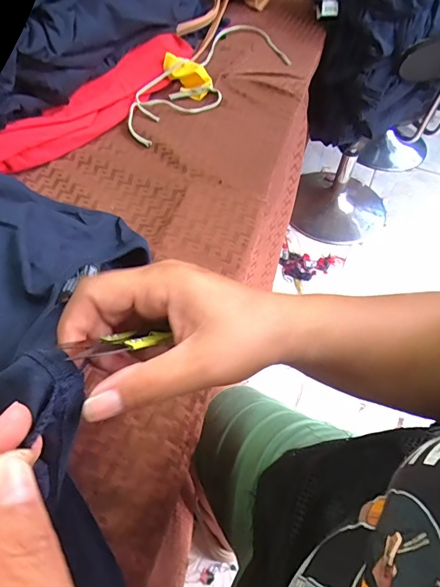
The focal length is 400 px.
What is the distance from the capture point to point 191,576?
824mm

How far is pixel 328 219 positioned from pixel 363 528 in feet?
4.20

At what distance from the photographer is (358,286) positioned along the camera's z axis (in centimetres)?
134.8

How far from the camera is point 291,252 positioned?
1.38 m

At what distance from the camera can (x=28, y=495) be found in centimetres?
12.5

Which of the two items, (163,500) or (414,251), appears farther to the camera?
(414,251)

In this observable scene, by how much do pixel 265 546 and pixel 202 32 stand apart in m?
0.88

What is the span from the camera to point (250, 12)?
901 millimetres

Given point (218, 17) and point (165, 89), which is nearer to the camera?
point (165, 89)

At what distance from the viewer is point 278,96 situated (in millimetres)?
699

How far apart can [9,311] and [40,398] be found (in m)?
0.15

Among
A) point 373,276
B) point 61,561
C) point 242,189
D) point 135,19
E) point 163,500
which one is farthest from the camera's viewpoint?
point 373,276

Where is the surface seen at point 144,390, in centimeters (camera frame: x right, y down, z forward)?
(-3.3, 4.3, 17.8)

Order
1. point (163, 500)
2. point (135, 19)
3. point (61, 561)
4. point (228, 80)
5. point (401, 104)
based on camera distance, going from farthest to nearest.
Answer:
1. point (401, 104)
2. point (228, 80)
3. point (135, 19)
4. point (163, 500)
5. point (61, 561)

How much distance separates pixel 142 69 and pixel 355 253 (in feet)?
3.28

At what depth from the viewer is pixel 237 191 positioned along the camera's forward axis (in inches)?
20.18

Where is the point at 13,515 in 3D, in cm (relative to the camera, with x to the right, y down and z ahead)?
(-6.1, 6.5, 11.9)

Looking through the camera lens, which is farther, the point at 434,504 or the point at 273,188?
the point at 273,188

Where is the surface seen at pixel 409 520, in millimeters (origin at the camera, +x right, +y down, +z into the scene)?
(89, 107, 190)

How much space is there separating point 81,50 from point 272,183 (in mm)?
310

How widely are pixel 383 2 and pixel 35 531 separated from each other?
107.1cm

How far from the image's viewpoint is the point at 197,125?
62.5 cm

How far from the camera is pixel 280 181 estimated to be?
601 millimetres
